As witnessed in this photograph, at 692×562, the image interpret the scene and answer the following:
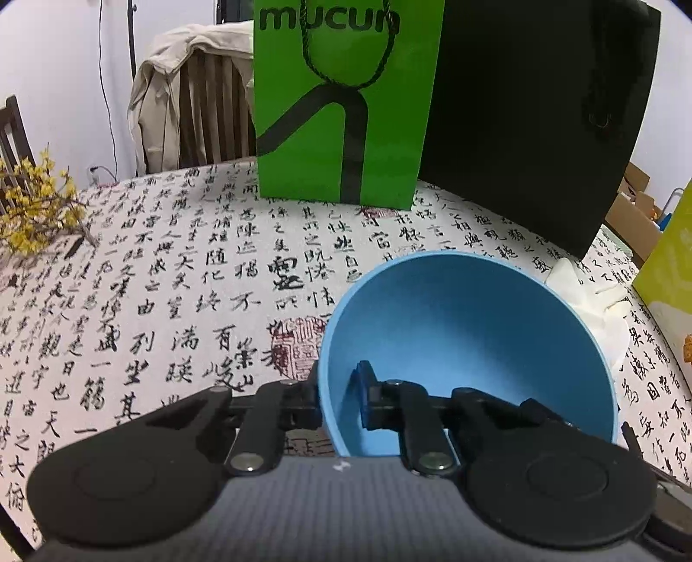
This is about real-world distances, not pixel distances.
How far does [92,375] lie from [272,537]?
0.731 ft

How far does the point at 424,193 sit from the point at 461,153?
72 millimetres

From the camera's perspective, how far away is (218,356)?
0.672 ft

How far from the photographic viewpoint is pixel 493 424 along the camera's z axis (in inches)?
2.79

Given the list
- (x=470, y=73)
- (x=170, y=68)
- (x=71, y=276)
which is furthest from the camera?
(x=170, y=68)

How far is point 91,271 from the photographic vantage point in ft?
0.831

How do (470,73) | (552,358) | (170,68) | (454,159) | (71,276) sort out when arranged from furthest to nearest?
(170,68), (454,159), (470,73), (71,276), (552,358)

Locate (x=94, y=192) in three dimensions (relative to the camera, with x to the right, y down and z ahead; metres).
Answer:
(-0.379, -0.146, 0.371)

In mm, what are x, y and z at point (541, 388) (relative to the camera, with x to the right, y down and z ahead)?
(121, 61, 163)

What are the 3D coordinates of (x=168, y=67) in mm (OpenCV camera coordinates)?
(-510, -648, 680)

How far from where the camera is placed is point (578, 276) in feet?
0.972

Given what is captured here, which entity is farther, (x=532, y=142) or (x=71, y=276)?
(x=532, y=142)

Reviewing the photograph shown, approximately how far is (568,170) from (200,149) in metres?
1.033

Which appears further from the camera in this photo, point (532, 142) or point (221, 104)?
point (221, 104)

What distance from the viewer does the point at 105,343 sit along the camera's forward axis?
0.200 meters

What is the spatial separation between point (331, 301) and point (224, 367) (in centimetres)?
9.5

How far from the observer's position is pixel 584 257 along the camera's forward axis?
326mm

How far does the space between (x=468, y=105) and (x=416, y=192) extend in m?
0.130

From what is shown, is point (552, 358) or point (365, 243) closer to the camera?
point (552, 358)

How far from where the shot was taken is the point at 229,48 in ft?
2.347

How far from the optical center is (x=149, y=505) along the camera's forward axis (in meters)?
0.039

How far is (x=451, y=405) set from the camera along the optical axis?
93mm

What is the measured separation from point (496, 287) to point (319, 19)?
0.268m
